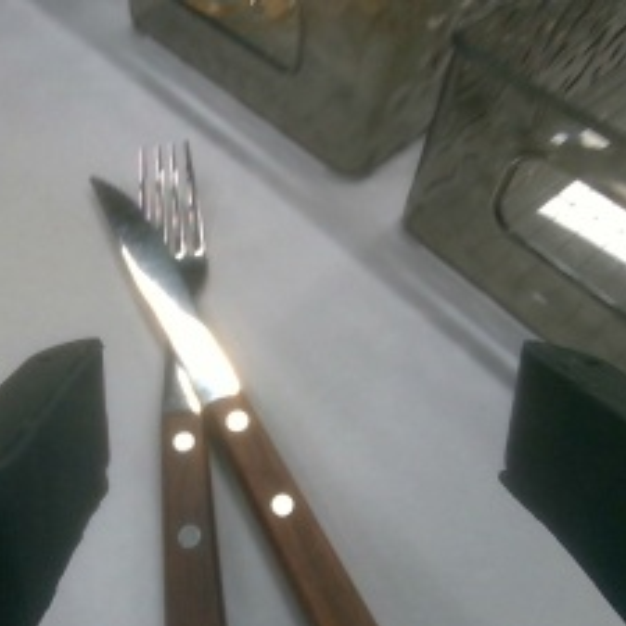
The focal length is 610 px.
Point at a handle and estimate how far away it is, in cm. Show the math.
Location: (338, 610)
Opposite edges: (275, 550), (319, 526)
Size in pixels = sqrt((319 - 275)^2 + (550 - 526)^2) = 50 px
Physical size ≈ 1.3 cm
Distance from the camera = focal length * physical size / size in pixels = 610 * 1.3 / 50 = 15.9 cm
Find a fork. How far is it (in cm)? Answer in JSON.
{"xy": [193, 596], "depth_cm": 15.1}
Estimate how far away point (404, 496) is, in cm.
17.7
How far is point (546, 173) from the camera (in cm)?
16.8
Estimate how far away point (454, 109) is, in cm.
18.0
